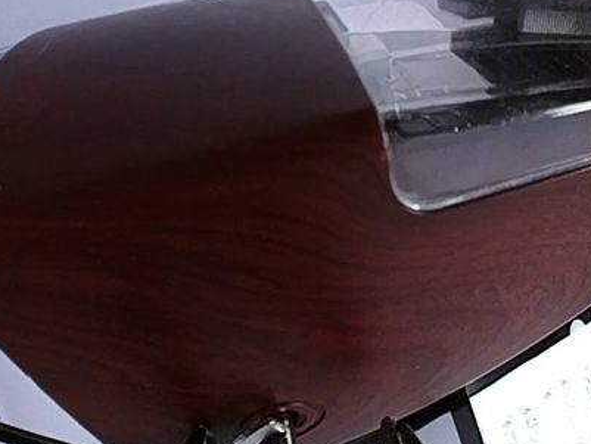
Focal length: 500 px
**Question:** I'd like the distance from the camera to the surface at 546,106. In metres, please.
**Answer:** about 0.070 m

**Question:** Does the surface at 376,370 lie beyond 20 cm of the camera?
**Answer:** no

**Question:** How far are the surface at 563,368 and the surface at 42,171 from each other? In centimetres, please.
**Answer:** about 40.5 cm

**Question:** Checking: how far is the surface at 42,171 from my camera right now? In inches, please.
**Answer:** about 2.3 in

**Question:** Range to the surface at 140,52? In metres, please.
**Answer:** about 0.075 m

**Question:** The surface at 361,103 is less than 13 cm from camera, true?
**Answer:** yes

